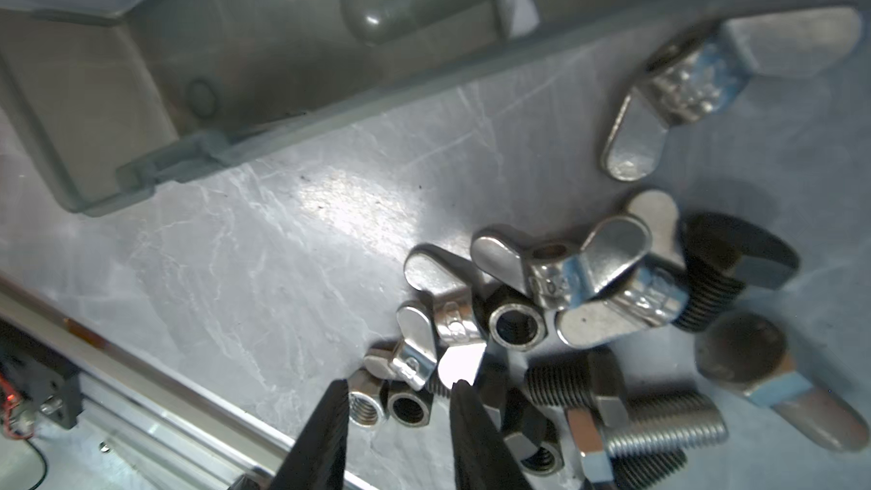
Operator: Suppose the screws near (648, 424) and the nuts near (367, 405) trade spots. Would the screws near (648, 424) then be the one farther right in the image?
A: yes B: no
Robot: B
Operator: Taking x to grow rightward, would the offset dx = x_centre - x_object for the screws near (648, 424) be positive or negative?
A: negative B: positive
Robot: A
